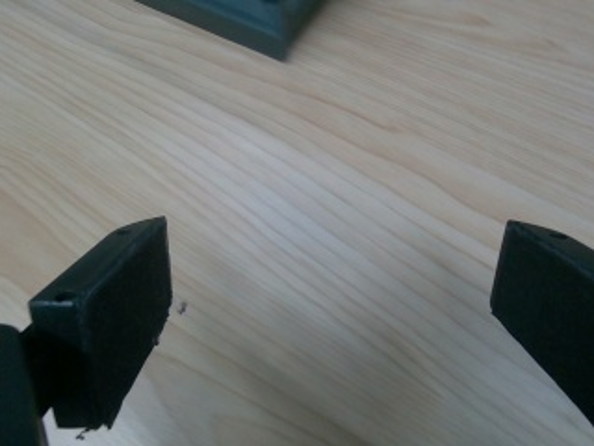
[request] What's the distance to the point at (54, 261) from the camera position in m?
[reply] Its depth is about 0.147 meters.
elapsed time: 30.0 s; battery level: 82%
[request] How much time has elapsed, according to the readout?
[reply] The elapsed time is 30.0 seconds.
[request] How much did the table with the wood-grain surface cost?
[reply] Can't tell from the photo.
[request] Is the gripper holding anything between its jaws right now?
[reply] No, the gripper's jaws are open with nothing between them.
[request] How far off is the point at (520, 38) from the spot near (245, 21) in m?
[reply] Roughly 0.139 meters.
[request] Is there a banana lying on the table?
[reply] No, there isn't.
